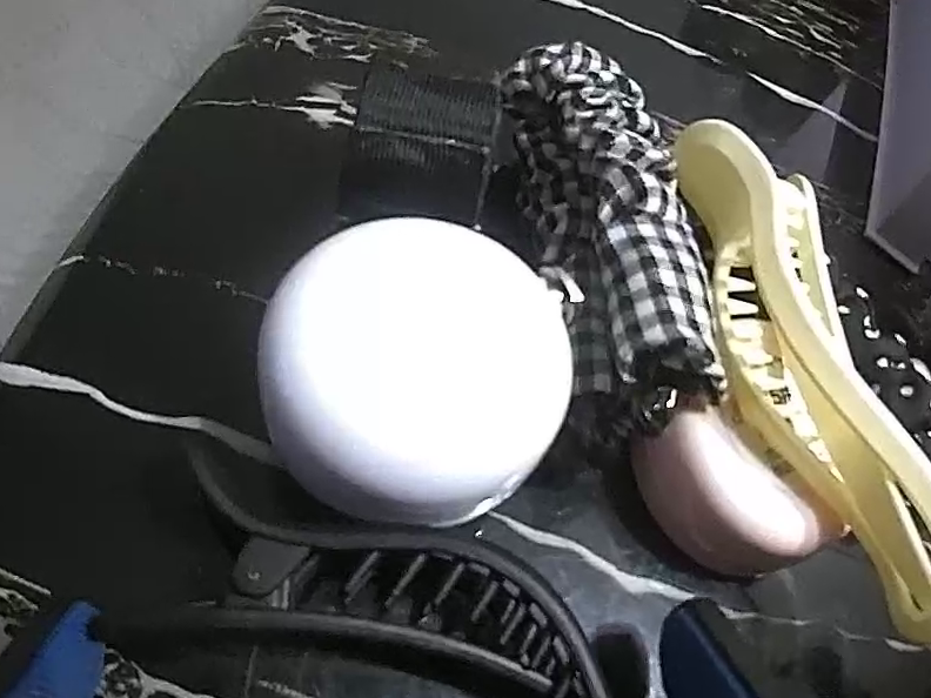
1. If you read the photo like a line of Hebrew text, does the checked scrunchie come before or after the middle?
before
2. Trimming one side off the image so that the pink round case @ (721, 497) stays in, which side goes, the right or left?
left
